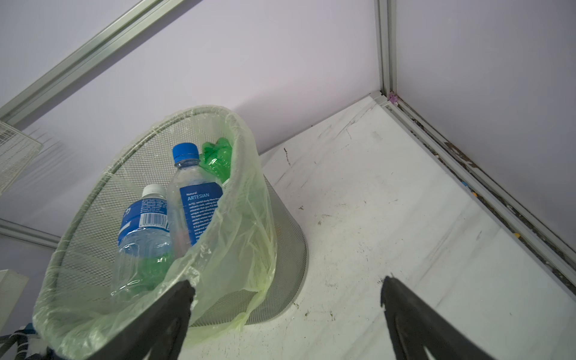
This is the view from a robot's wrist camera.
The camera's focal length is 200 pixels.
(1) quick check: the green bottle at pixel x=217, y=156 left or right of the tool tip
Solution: left
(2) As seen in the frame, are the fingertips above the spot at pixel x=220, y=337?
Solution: yes
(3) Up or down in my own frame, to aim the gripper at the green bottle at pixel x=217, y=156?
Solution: down
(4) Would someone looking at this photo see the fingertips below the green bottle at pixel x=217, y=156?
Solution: yes
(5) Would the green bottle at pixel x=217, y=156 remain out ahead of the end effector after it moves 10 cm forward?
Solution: yes
